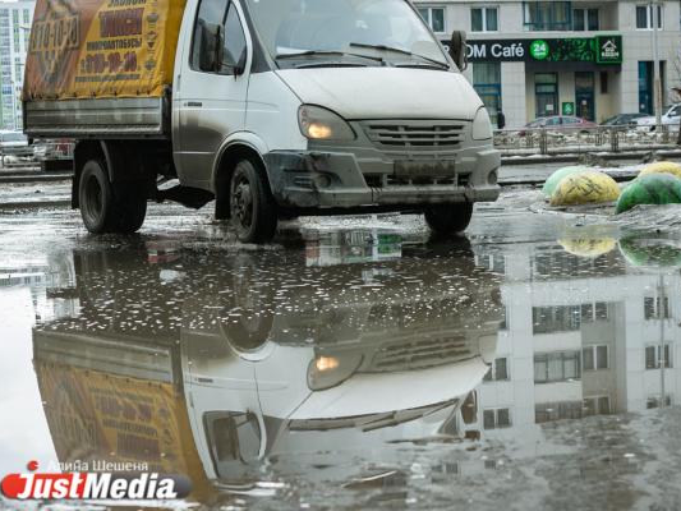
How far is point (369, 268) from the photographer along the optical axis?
9.48m

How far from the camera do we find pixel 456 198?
1128 cm

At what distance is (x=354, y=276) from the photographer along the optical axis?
903 centimetres

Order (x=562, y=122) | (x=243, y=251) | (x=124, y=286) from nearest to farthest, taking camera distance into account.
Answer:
(x=124, y=286) → (x=243, y=251) → (x=562, y=122)

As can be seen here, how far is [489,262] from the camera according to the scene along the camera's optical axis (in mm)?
9598

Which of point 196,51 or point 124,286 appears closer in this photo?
point 124,286

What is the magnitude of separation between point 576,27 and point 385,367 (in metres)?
67.4

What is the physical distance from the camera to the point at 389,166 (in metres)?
10.8

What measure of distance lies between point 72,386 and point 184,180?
682 centimetres

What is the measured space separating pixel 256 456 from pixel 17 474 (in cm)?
72

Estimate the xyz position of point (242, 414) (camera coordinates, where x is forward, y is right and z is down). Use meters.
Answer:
(4.95, -0.35, 0.56)

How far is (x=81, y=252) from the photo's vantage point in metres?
11.7

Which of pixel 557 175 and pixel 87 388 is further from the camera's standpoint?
pixel 557 175

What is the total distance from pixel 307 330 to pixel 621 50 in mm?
66109

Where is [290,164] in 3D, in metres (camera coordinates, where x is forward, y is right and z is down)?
(10.79, -0.39, -0.71)

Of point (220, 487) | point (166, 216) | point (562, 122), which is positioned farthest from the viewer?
point (562, 122)

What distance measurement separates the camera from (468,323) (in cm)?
682

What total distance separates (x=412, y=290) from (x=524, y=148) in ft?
103

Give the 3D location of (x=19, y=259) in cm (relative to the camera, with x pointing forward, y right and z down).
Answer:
(1083, -248, 3)

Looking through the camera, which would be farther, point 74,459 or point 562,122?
point 562,122

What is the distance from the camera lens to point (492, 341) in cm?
631

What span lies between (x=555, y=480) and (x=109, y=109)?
9822mm

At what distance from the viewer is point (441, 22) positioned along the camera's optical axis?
69.6 meters
